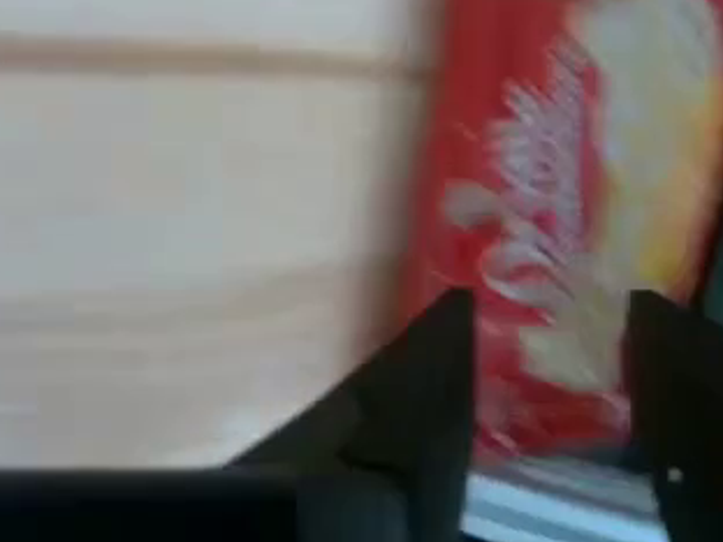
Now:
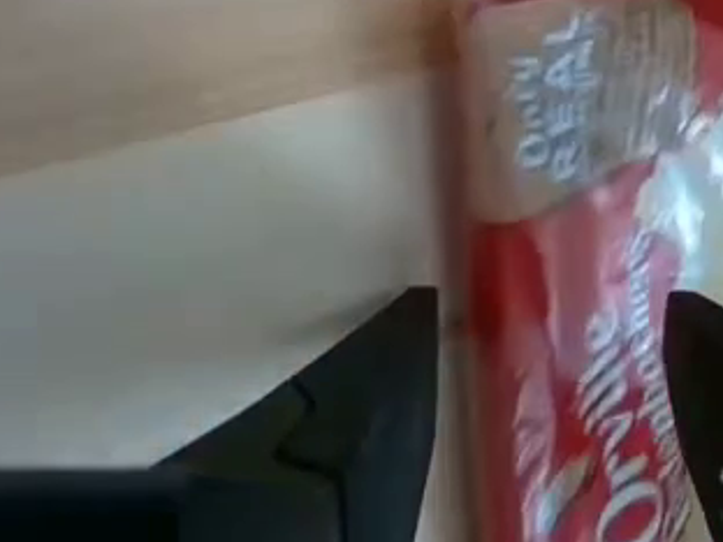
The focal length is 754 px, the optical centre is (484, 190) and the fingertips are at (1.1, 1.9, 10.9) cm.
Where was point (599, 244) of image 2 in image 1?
[531, 26]
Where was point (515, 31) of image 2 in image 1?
out of view
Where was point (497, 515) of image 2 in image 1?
[426, 183]
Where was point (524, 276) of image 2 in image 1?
[472, 15]
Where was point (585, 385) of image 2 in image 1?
[504, 136]
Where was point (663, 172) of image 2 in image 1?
[590, 2]
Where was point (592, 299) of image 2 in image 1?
[519, 65]
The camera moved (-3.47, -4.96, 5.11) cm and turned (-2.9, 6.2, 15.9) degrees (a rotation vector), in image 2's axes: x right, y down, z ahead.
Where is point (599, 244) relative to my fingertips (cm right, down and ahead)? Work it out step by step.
In image 1: (531, 26)
Lens distortion: small
With the camera's turn undone = (531, 26) rotated by (2.9, -6.2, -15.9) degrees = (398, -10)
Shift in y = -10 - 244 = -254 px
Pixels from centre = -10 - 190 = -200 px
Depth = (focal length * move down - pixels from centre * move ahead) / shift = (754 * (-4.96) - (-200) * 5.11) / (-254) = (-3739.84 - (-1022)) / (-254) = -2717.84 / (-254) = 10.7 cm
Right of the camera = (x - centre x) * depth / focal length = (599 - 484) * 10.7 / 754 = 1.6 cm
Down from the camera = (y - centre y) * depth / focal length = (244 - 190) * 10.7 / 754 = 0.8 cm
From the fingertips = (right, down, depth) - fingertips = (1.6, 0.8, 10.7) - (1.1, 1.9, 10.9) = (0.5, -1.1, -0.2) cm
Between the fingers? maybe
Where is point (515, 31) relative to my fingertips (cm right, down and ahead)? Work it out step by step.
In image 1: out of view, so can't triangulate
Depth ≈ 9.4 cm
Right of the camera = (x - centre x) * depth / focal length = (515 - 484) * 9.4 / 754 = 0.4 cm
Down from the camera = (y - centre y) * depth / focal length = (31 - 190) * 9.4 / 754 = -2.0 cm
From the fingertips = (right, down, depth) - fingertips = (0.4, -2.0, 9.4) - (1.1, 1.9, 10.9) = (-0.7, -3.9, -1.5) cm
Between the fingers? no
